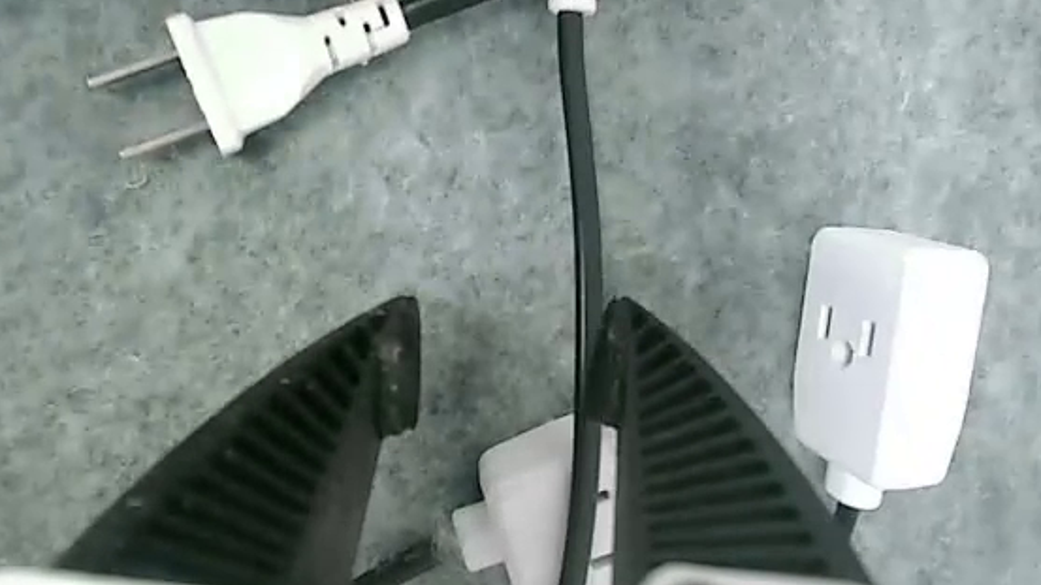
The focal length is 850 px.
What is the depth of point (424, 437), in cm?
16.5
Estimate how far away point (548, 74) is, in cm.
16.8
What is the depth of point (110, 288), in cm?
14.7
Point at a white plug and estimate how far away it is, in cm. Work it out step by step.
Pixel: (893, 301)
Edges: (864, 508), (904, 234)
Span in pixels = sqrt((904 - 864)^2 + (508 - 234)^2) = 277 px
Actual span: about 5.7 cm
Distance from the camera = focal length * actual span / span in pixels = 850 * 5.7 / 277 = 17.5 cm
